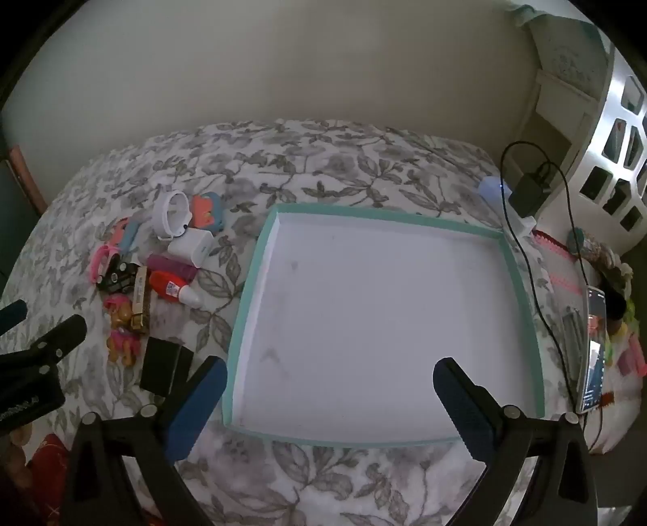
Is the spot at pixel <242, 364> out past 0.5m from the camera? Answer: No.
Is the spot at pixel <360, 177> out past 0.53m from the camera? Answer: No.
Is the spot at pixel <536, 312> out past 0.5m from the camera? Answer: No.
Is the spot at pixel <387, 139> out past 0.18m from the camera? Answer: Yes.
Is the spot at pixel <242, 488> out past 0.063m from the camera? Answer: Yes.
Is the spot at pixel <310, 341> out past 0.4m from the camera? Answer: No.
